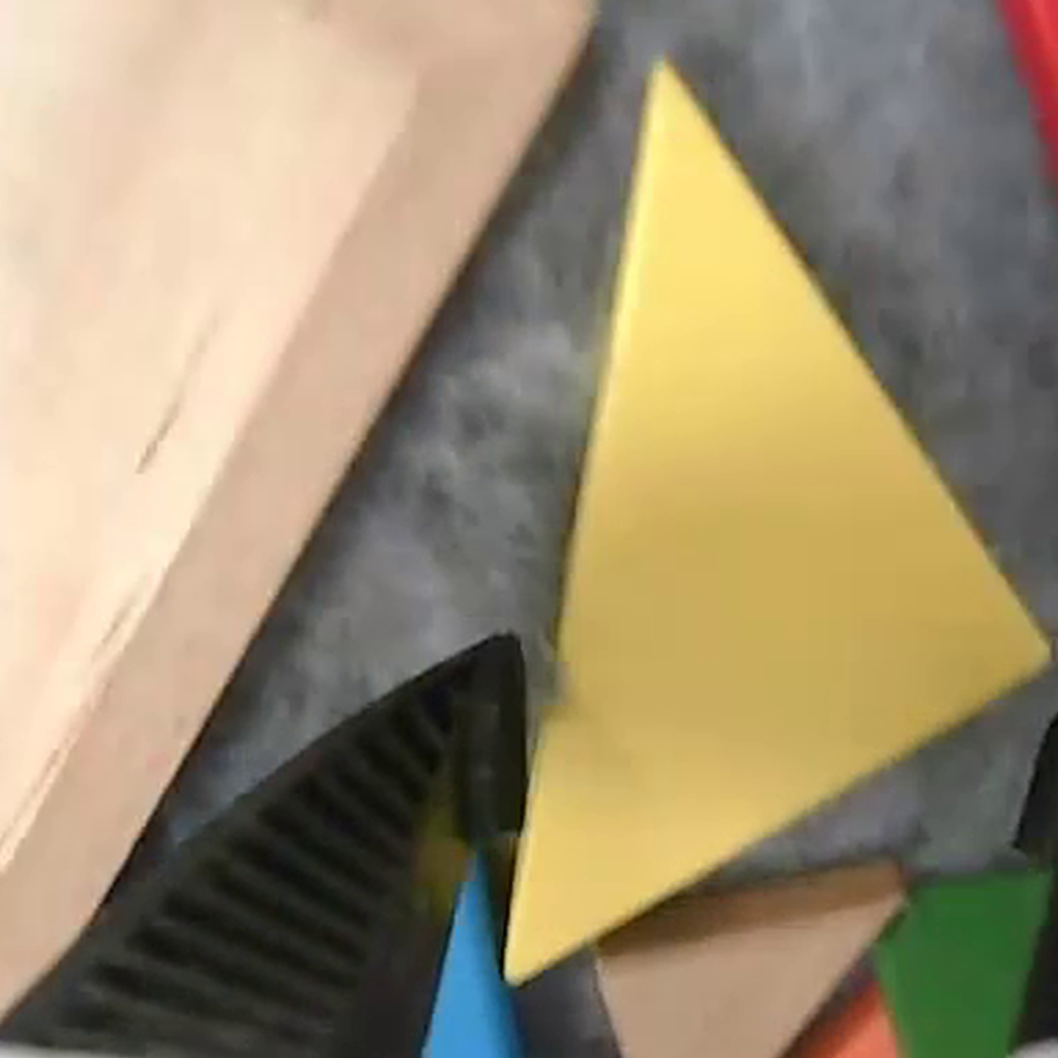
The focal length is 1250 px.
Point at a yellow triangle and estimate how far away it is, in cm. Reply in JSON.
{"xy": [767, 516], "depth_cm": 11.5}
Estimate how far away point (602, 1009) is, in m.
0.148
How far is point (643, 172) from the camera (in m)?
0.104
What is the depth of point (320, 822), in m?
0.096
